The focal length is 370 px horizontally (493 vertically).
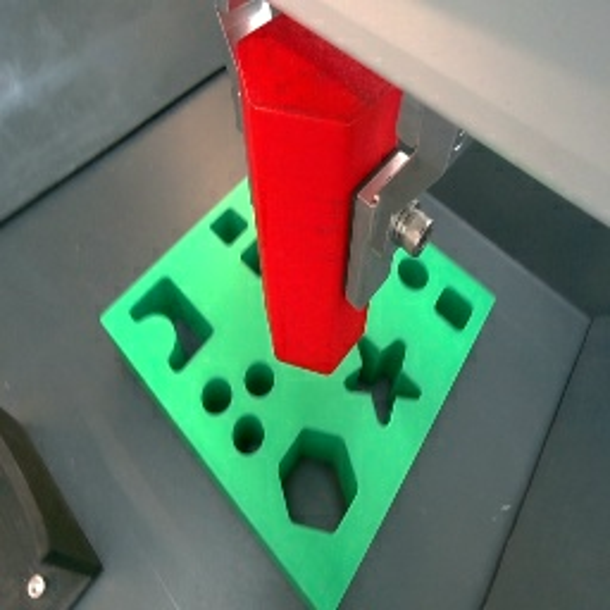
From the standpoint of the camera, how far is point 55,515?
0.790ft

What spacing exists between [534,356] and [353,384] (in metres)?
0.187

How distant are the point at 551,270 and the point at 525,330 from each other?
0.190 ft

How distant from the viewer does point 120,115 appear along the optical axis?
1.448ft

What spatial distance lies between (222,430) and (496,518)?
21.7 centimetres

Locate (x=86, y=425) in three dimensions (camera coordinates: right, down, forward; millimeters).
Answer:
(-174, 75, 304)

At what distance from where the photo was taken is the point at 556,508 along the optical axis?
0.882 feet

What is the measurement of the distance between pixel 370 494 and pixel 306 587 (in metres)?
0.059

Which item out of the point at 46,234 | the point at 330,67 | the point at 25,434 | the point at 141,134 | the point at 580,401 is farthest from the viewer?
the point at 141,134

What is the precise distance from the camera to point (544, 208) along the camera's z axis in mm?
351

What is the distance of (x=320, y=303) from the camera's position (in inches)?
5.76

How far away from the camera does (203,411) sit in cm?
26.1

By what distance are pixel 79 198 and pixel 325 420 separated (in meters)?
0.332

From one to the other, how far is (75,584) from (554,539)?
332 millimetres

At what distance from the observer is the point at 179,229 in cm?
39.4

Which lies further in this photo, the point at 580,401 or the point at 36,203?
the point at 36,203

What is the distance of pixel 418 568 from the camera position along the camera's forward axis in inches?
10.62

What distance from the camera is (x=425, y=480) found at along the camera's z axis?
0.972 feet

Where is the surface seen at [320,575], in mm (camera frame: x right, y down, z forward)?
(13, 122, 222)

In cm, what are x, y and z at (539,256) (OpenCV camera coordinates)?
(24.5, -3.7, 37.4)

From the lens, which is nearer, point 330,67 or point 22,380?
point 330,67

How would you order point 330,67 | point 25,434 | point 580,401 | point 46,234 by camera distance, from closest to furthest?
point 330,67
point 25,434
point 580,401
point 46,234

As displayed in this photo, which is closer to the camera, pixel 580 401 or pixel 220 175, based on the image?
pixel 580 401
